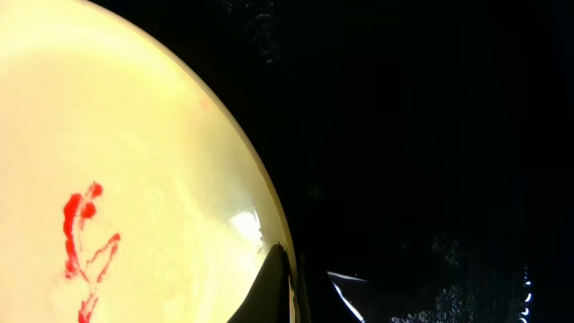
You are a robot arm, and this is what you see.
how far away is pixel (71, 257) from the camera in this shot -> 11.3 cm
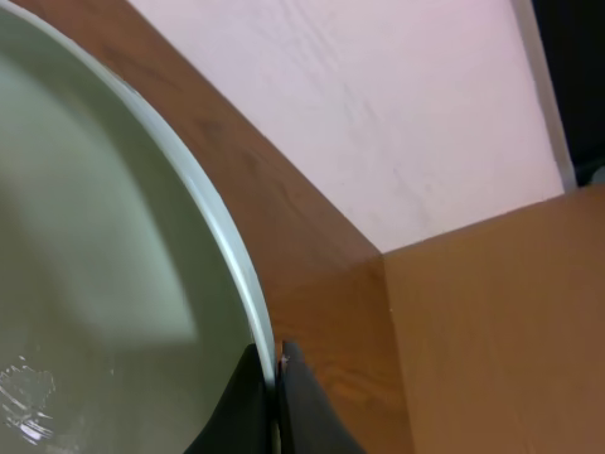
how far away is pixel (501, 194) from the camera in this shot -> 71.1 cm
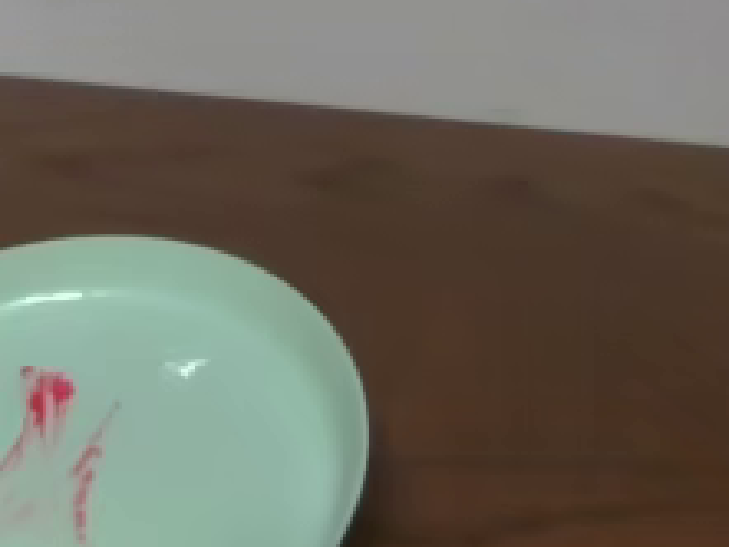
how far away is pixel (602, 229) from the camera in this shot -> 55.0 cm
